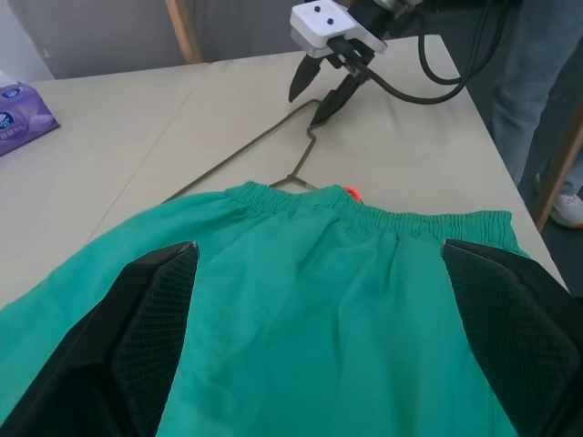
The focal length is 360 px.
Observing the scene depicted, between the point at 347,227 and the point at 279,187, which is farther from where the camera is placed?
the point at 279,187

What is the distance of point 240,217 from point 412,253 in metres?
0.14

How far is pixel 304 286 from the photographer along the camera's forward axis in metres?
0.24

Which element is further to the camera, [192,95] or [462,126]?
[192,95]

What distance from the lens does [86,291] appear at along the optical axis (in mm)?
270

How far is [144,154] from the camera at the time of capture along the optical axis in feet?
1.46

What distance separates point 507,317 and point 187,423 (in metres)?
0.18

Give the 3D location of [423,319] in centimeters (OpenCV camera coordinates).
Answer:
(7.9, 5.9, 21.5)

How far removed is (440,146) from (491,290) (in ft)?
1.07

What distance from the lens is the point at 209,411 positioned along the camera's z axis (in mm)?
195

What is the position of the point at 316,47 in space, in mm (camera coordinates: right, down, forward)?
(23, -156, 320)

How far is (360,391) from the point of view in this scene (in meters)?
0.19

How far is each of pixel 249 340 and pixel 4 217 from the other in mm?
348

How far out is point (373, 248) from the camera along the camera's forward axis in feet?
0.84

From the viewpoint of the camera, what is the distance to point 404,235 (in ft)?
0.87

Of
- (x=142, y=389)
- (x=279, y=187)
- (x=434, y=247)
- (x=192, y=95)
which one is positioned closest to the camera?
(x=142, y=389)

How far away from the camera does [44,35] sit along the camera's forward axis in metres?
0.72

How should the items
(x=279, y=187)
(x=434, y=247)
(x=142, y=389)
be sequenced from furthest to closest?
(x=279, y=187), (x=434, y=247), (x=142, y=389)

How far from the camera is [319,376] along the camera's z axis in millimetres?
203

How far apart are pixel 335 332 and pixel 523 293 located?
0.525ft

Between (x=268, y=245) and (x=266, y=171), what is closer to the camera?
(x=268, y=245)

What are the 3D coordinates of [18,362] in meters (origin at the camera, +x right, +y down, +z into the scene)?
(-0.186, 0.097, 0.242)

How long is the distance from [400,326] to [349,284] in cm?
4.1
